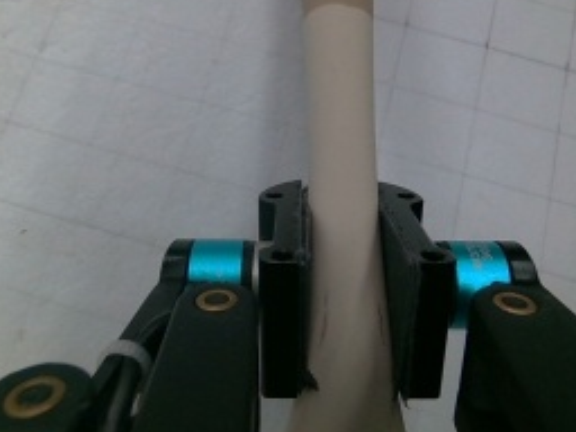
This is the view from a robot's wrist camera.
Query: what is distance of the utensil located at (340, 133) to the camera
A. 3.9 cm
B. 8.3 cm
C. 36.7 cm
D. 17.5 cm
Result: B.
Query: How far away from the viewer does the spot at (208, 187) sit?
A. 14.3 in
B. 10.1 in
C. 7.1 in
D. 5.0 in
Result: D.
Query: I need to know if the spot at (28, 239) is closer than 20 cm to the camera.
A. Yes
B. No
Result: A.
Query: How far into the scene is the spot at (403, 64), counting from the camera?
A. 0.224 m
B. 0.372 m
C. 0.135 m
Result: C.
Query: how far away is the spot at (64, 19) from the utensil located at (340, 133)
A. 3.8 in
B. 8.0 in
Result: A.
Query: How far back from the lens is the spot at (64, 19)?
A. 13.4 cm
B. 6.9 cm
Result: A.
